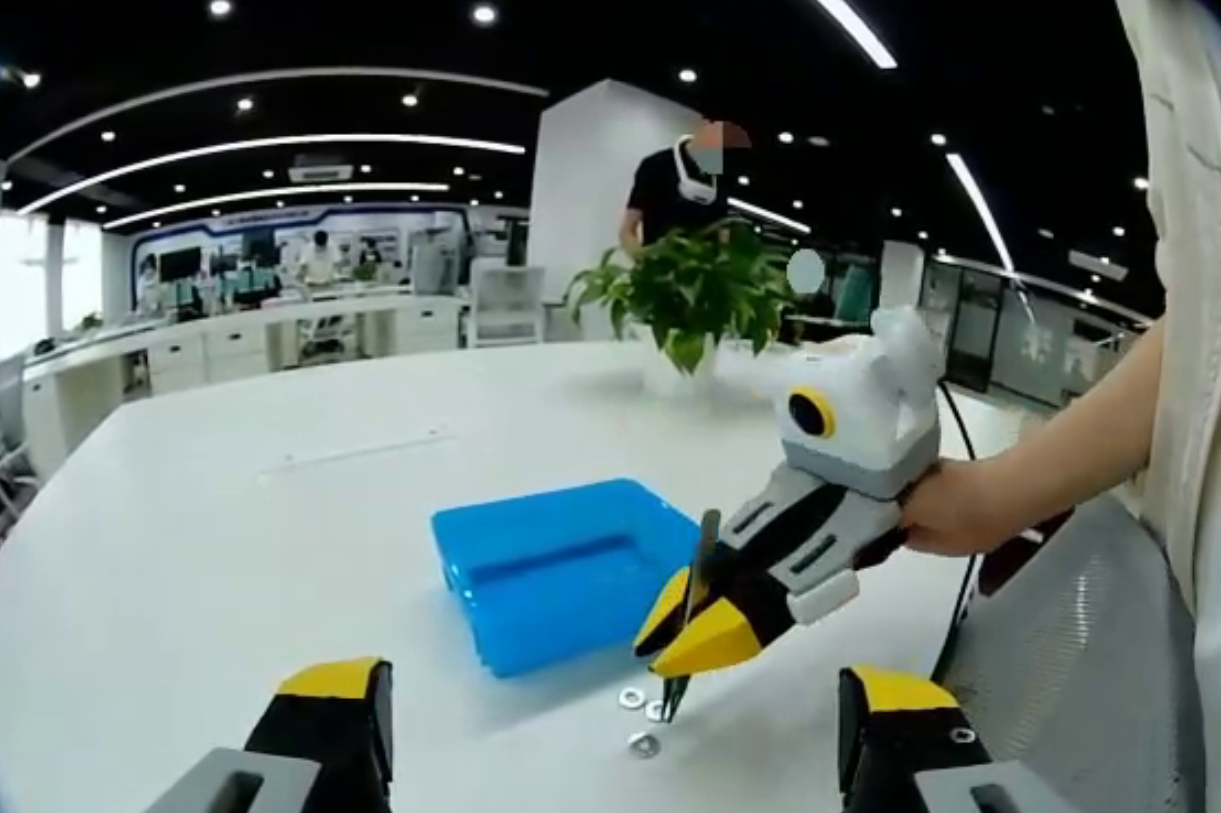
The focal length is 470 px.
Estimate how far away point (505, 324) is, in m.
2.86
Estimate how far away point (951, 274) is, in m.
4.38
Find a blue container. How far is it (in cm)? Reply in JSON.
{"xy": [558, 573], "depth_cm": 33.7}
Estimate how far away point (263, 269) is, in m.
3.78
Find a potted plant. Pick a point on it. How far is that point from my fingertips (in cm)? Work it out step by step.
Where the fingertips would meet: pixel (634, 660), depth ≈ 11.6 cm
Potted plant: pixel (710, 287), depth ≈ 71.1 cm
Forward = object depth − fingertip depth = 71.1 − 11.6 = 59.5 cm
Right of the fingertips ≈ 14.1 cm
Down from the fingertips ≈ -31.0 cm
Straight-line distance = √(forward² + right² + down²) = √(59.5² + 14.1² + (-31.0)²) = 68.6 cm
